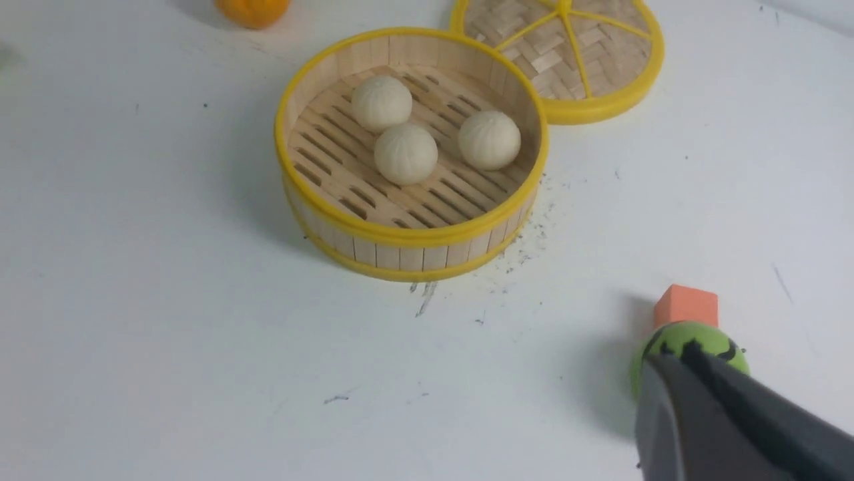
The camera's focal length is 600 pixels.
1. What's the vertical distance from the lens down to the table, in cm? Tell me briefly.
The camera is at 42.9 centimeters.
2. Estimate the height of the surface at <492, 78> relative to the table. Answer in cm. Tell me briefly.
Its height is 5.0 centimeters.
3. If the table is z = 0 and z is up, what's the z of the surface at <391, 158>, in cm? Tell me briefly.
Its height is 6.1 centimeters.
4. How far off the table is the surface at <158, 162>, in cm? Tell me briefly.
Its height is 0.0 centimeters.
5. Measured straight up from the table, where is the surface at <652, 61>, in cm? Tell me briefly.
Its height is 2.2 centimeters.
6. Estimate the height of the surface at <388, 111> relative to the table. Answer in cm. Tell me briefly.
Its height is 6.4 centimeters.
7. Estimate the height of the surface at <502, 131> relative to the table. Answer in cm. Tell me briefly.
Its height is 7.1 centimeters.
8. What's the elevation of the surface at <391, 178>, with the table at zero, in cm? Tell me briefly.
It's 4.4 centimeters up.
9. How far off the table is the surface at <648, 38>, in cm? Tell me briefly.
It's 2.8 centimeters up.
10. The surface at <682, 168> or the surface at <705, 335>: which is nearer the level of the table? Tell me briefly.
The surface at <682, 168> is lower.
